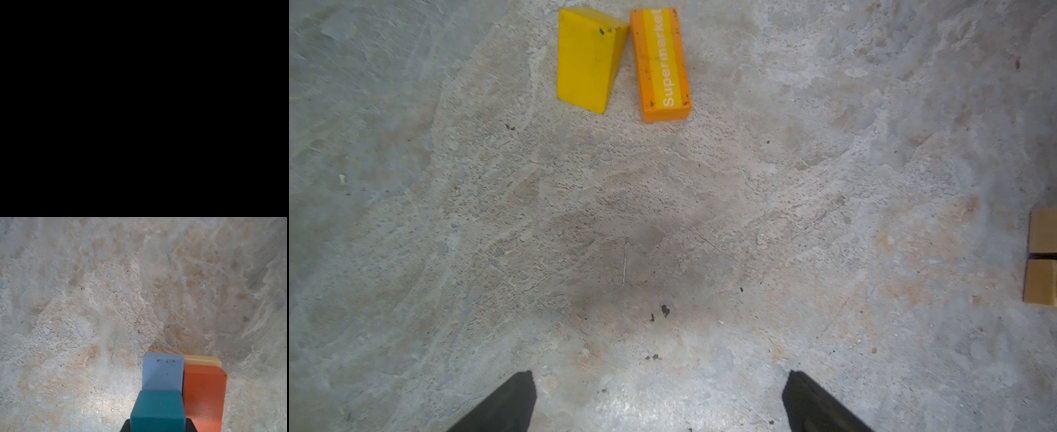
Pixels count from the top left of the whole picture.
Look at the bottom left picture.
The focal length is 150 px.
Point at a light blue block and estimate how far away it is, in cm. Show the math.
Location: (162, 374)
Opposite edges: (142, 371), (183, 374)
Apparent span = sqrt((183 - 142)^2 + (374 - 371)^2) = 41 px
Physical span: about 2.8 cm
Depth = focal length * physical span / apparent span = 150 * 2.8 / 41 = 10.2 cm
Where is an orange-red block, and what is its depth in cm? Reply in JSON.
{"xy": [205, 406], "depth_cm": 10.7}
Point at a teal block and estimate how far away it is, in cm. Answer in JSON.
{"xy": [158, 420], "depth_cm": 7.8}
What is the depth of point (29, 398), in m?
0.149
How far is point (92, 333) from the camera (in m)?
0.134
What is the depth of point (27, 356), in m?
0.141
